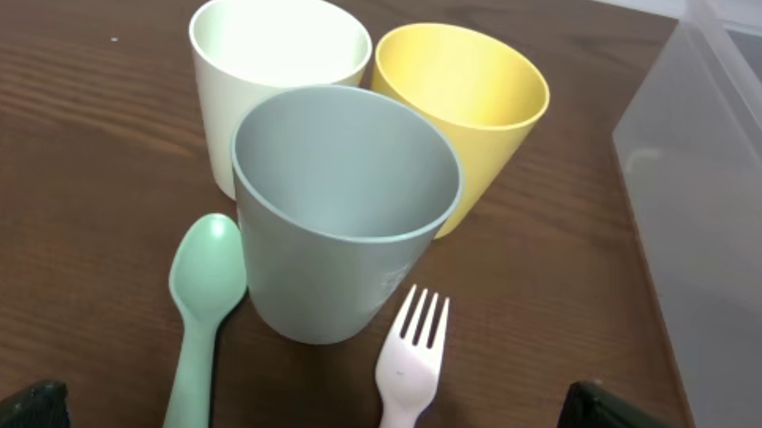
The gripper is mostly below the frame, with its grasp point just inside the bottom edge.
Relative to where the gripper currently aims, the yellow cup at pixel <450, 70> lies 7.0 centimetres to the right and 3.1 centimetres up.
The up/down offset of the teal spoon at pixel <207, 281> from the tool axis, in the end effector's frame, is 4.5 centimetres down.
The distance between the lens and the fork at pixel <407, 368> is 21.0 centimetres.
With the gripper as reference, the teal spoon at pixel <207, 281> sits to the left.
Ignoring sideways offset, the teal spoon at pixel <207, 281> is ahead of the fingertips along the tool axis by 11.6 centimetres.
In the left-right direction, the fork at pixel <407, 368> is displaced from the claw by 4.1 centimetres to the right.
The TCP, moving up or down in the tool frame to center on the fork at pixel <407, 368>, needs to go 7.2 centimetres down.
